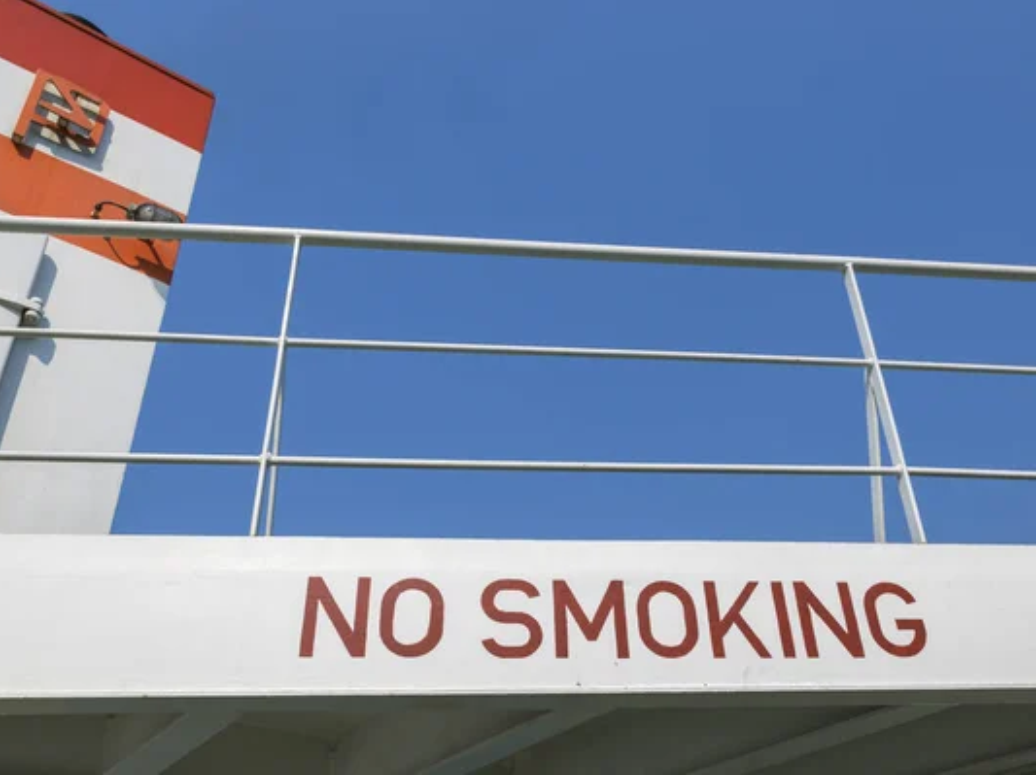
Relative to the camera, the vertical support post at pixel (275, 387) sits at a depth of 13.4 feet.
Judging by eye, the diagonal support beam at pixel (885, 408) is 13.6 feet from the camera.
